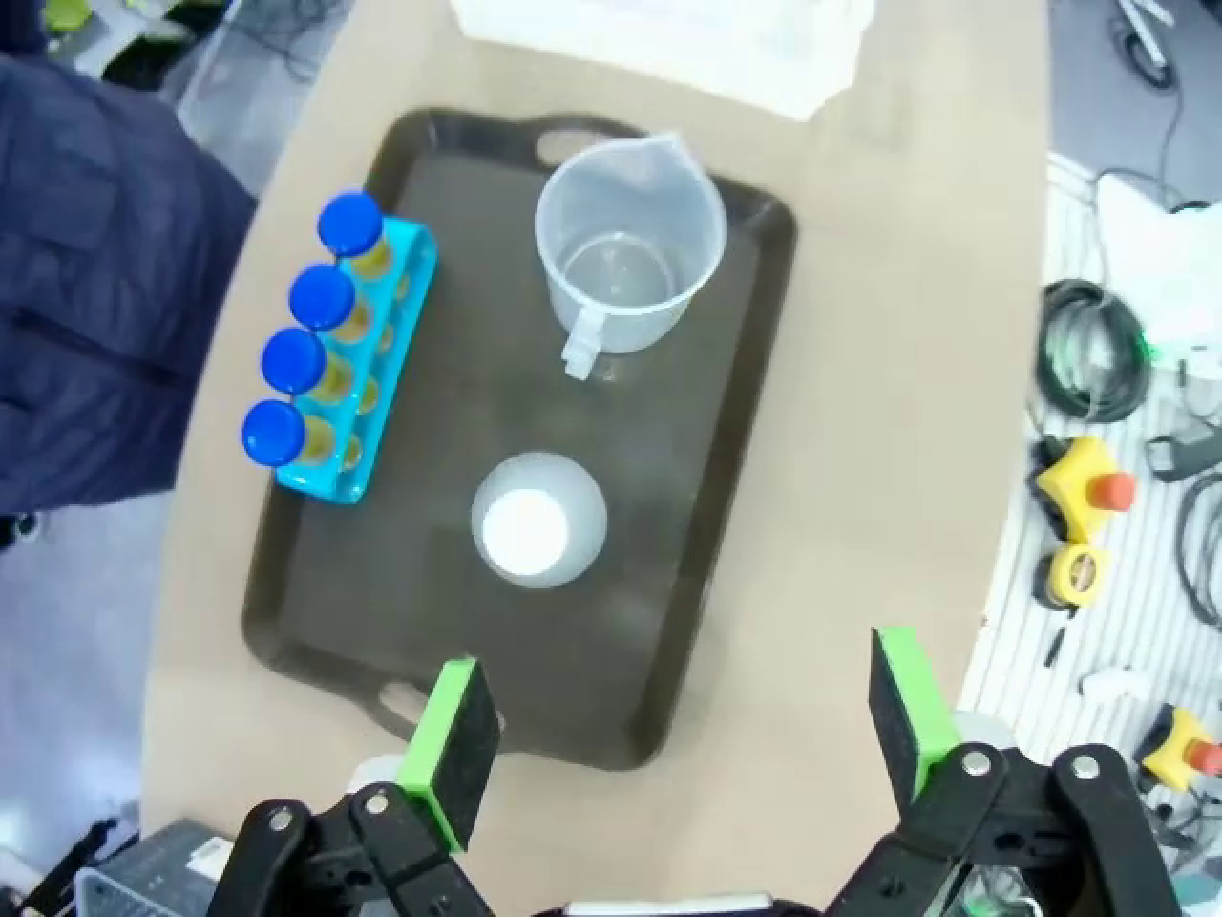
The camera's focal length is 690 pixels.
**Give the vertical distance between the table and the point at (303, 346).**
About 12 cm.

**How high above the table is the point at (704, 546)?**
About 2 cm.

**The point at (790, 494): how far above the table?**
About 0 cm.

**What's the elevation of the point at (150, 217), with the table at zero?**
About 2 cm.

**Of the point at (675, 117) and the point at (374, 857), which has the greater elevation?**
The point at (374, 857).

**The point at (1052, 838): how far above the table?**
About 37 cm.

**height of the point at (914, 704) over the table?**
About 34 cm.

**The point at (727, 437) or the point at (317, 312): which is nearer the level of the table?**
The point at (727, 437).

